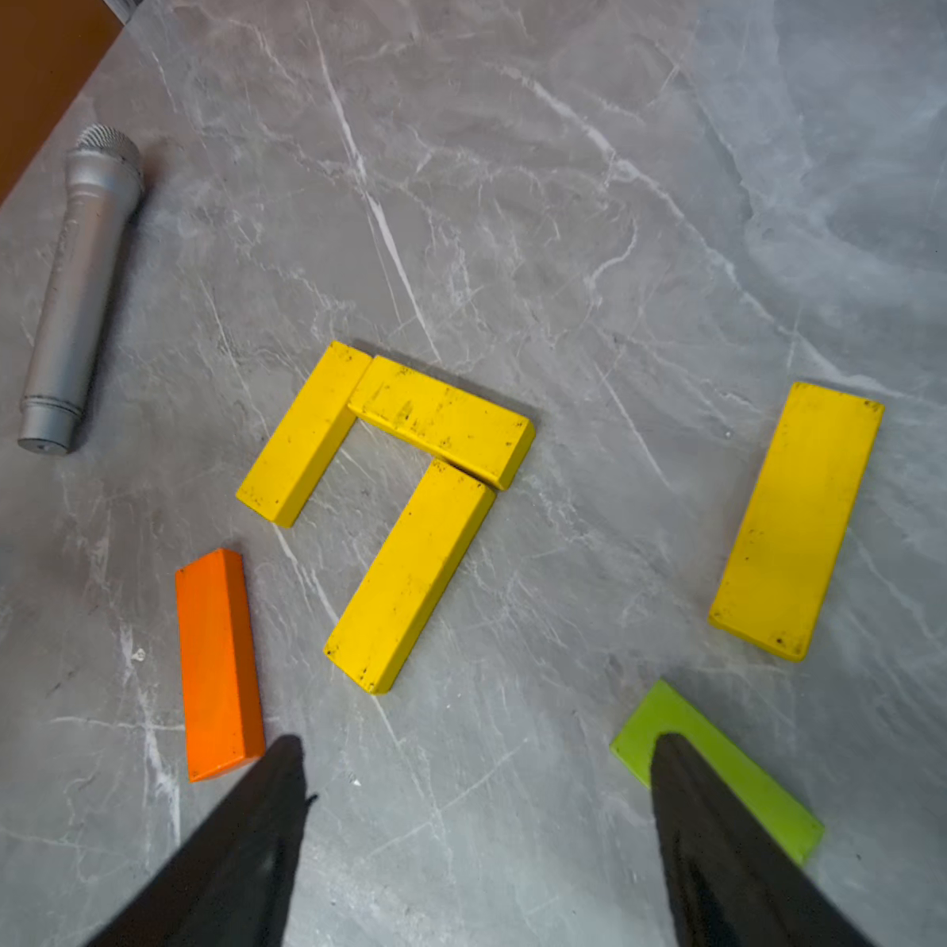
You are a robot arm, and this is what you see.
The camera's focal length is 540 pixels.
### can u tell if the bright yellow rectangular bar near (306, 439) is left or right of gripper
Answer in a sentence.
To bring the tool in line with the bright yellow rectangular bar near (306, 439), nudge it left.

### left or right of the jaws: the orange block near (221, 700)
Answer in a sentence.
In the photo, the orange block near (221, 700) is found to the left of the gripper.

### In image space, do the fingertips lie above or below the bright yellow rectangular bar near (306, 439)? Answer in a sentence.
In the image, the fingertips are below the bright yellow rectangular bar near (306, 439).

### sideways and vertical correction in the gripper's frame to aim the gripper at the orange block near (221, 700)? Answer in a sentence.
In the gripper frame, pointing the fingers straight at the orange block near (221, 700) calls for a shift of 11.2 centimetres left and 10.2 centimetres down.

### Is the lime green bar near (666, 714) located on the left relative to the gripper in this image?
no

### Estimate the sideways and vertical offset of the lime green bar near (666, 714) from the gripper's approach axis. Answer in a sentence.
Aligning the claw with the lime green bar near (666, 714) in the tool frame takes 6.2 centimetres right and 6.2 centimetres down.

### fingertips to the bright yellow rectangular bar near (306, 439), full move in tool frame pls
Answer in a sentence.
The TCP reaches the bright yellow rectangular bar near (306, 439) after a tool-frame translation of 8.7 centimetres left, 2.1 centimetres down and 17.7 centimetres forward.

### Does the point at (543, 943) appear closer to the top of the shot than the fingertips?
No.

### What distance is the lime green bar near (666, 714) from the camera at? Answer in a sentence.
From the look of it, the lime green bar near (666, 714) is 17.8 centimetres from the camera.

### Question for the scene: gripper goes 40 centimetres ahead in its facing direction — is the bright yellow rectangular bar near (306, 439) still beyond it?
no

